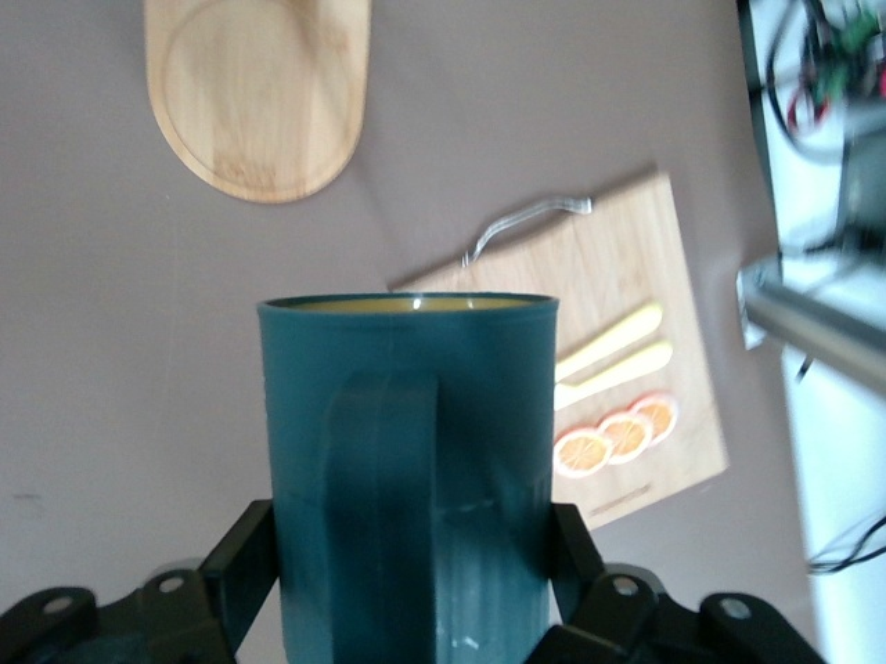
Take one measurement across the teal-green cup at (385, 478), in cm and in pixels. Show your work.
Physical span ≈ 6.5 cm
Endpoints: (272, 478), (550, 478)
Apparent span = 550 − 272 = 278 px
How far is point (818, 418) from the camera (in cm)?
58.7
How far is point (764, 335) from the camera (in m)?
0.510
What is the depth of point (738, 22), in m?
0.398
